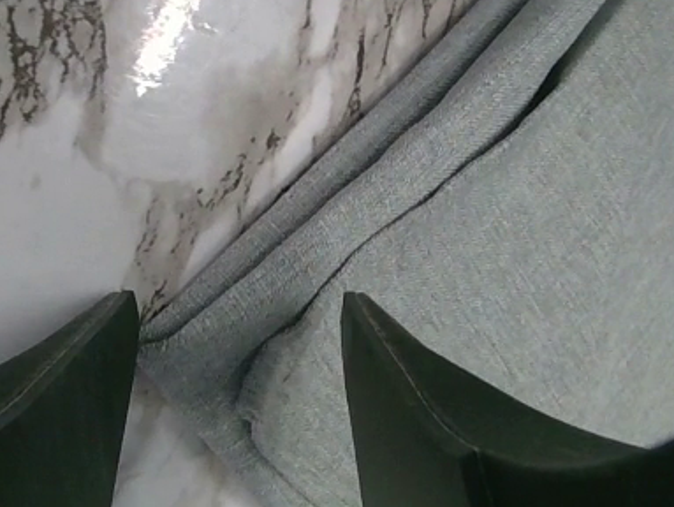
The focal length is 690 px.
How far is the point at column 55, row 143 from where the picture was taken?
0.132 meters
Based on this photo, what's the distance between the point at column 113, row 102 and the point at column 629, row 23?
0.183 meters
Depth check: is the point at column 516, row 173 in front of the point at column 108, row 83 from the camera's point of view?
no
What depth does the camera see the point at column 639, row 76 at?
0.251 meters
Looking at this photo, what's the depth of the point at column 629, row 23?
0.240 meters
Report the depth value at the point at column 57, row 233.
0.136 meters
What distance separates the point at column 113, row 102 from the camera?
0.137 meters
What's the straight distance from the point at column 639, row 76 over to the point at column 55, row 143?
0.205 meters
